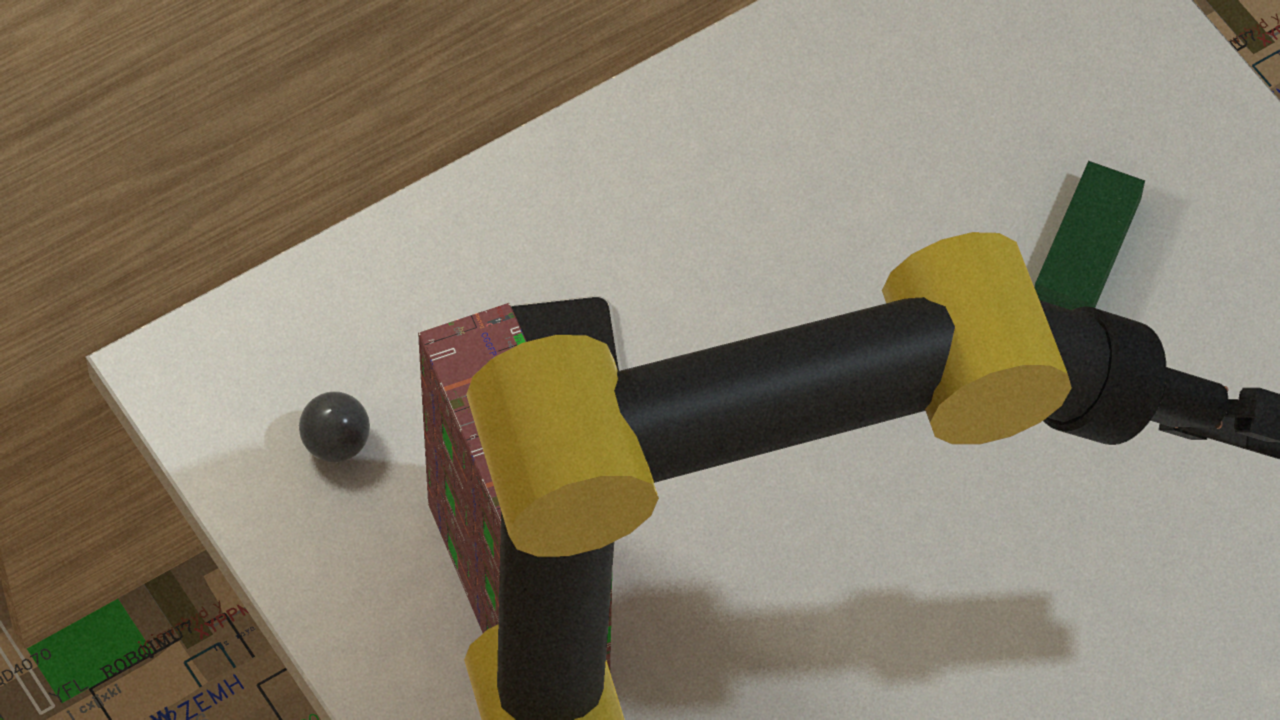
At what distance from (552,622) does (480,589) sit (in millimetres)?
308

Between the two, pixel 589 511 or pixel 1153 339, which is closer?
pixel 589 511

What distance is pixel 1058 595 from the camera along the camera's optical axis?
2.644 m

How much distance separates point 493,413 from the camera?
214.9 cm

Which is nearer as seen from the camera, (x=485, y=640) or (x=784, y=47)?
(x=485, y=640)

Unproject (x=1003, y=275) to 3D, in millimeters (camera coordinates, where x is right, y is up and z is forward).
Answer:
(194, 45, 2242)

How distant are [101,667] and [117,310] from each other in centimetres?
44.5

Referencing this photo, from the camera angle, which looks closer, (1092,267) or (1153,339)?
(1153,339)

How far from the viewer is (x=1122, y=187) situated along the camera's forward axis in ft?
9.094

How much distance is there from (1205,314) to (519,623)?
0.661m

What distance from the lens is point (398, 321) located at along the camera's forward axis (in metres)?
2.738

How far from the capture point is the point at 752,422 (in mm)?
2178

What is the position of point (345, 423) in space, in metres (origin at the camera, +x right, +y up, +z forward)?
(-0.186, -0.040, 2.651)

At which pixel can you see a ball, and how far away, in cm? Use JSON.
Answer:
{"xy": [334, 426], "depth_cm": 264.9}

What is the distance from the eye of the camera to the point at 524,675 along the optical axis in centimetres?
233.4

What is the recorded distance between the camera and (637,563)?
2.651 m

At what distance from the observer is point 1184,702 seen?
102.66 inches

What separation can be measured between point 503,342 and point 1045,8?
0.577 m
